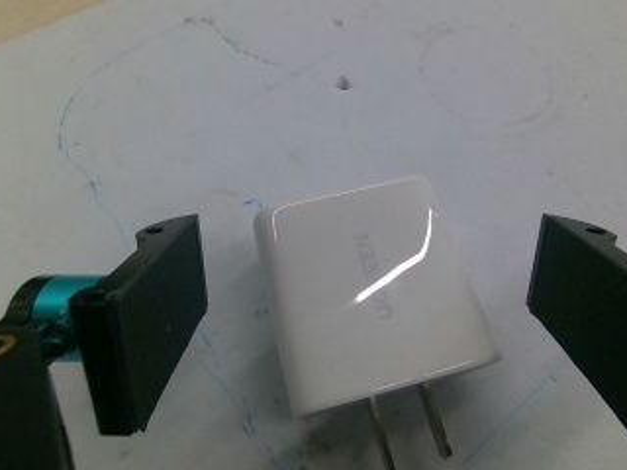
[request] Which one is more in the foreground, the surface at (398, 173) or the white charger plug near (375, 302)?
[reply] the white charger plug near (375, 302)
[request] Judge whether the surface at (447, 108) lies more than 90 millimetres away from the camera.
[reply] yes
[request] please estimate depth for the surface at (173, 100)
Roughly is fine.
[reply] 150 millimetres
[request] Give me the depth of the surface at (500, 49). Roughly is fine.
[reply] 162 millimetres
